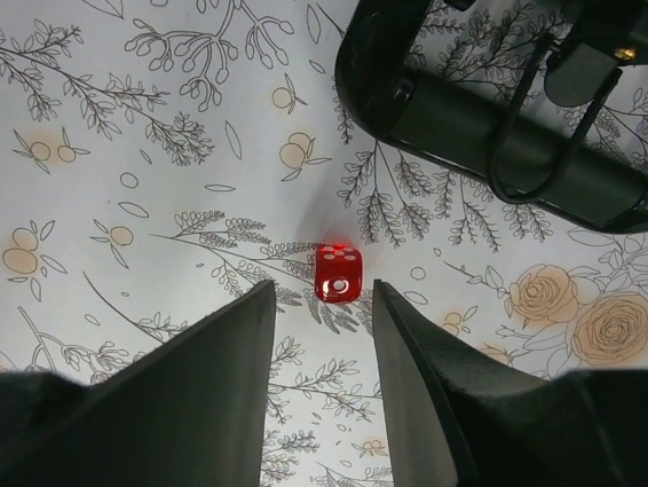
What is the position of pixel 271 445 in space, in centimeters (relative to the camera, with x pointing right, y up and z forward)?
(-2.5, -9.7, 21.7)

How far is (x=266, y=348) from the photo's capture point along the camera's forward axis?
0.405 ft

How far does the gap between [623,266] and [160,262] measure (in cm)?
19.0

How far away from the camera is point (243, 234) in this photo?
0.572 feet

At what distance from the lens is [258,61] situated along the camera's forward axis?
151 mm

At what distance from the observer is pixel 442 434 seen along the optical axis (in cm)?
6.0

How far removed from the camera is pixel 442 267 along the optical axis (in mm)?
183

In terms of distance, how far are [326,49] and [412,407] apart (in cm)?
11.8

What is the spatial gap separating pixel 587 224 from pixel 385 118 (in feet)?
0.282

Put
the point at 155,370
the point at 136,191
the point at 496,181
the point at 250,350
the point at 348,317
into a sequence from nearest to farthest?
1. the point at 155,370
2. the point at 250,350
3. the point at 496,181
4. the point at 136,191
5. the point at 348,317

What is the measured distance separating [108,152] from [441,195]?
4.87 inches

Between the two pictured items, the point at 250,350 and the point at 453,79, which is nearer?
the point at 250,350

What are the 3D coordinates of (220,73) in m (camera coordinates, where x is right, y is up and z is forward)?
(-0.035, 0.058, 0.152)

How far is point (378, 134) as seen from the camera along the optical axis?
14.8 cm

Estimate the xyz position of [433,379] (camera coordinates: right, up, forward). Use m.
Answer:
(0.017, -0.022, 0.071)

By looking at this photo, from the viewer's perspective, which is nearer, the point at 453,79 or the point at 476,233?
the point at 453,79

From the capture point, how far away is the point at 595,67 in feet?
0.421

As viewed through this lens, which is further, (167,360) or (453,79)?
(453,79)

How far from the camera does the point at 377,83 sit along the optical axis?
0.133 m

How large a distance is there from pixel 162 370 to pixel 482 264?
142 mm

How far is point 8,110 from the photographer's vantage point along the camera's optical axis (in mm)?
154

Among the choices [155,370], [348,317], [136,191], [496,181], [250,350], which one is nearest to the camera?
[155,370]

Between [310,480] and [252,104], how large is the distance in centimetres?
18.4
